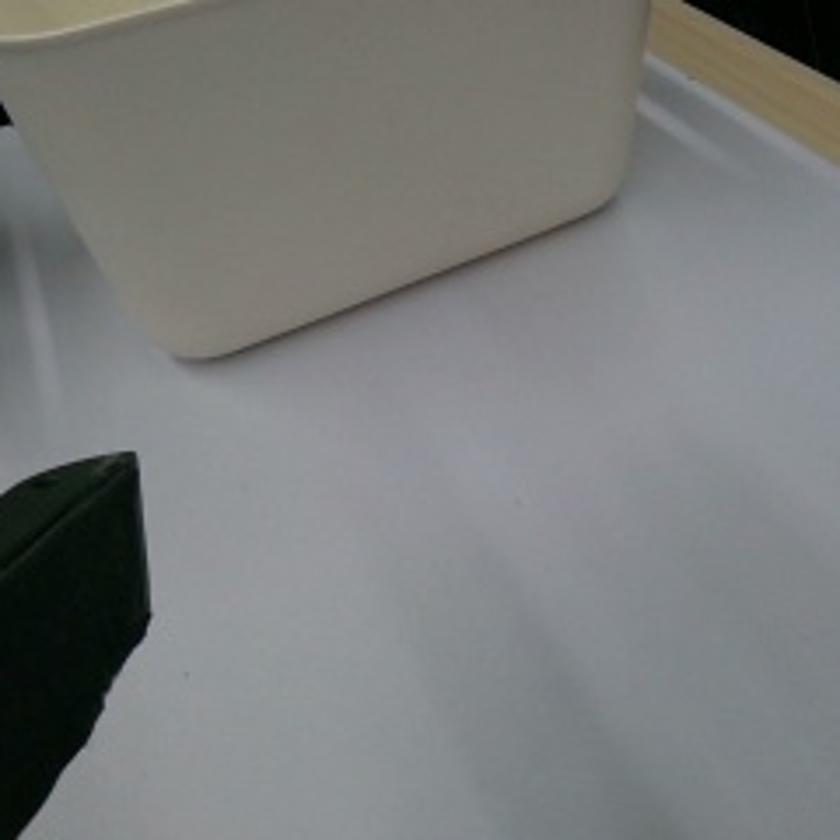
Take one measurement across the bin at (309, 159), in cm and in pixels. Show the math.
Real size ≈ 24.2 cm
Opposite edges: (47, 180), (621, 180)
Size in the image = 621 - 47 = 574 px
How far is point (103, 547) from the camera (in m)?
0.079
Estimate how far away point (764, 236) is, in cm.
35.7
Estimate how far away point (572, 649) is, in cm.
23.8
